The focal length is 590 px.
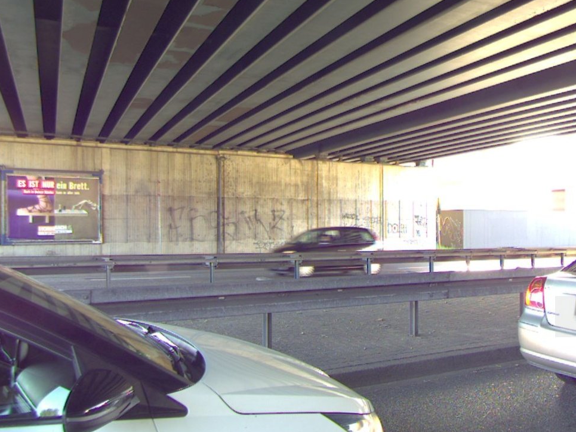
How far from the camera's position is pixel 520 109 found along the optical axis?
20.3 m

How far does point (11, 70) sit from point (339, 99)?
9.45 m

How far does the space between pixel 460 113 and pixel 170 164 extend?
12633 millimetres

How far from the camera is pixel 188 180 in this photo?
26828 mm

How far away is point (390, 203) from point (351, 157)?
11.4 feet

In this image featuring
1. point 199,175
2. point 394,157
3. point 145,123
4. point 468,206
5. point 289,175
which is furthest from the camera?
point 468,206

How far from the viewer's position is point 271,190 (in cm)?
2904

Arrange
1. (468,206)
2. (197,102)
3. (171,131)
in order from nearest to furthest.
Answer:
(197,102) → (171,131) → (468,206)

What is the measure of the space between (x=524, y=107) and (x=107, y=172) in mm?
16653

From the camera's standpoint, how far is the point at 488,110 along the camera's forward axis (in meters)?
20.6

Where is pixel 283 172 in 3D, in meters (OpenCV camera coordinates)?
(-0.25, -2.12, 29.37)

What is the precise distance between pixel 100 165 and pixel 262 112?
330 inches

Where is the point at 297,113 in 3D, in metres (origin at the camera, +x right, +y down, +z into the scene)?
(0.35, -3.74, 22.21)

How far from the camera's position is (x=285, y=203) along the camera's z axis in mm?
29448

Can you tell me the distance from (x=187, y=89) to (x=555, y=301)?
13990mm

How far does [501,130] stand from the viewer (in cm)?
2557

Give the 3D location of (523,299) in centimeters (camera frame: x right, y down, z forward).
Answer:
(204, 69, 510)

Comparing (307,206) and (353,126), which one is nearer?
(353,126)

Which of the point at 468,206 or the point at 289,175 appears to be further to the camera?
the point at 468,206

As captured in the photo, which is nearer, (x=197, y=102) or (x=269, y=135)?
(x=197, y=102)

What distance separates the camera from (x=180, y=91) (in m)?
17.2

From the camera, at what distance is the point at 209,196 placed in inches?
1078

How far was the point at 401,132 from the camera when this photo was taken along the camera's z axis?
25.7 m
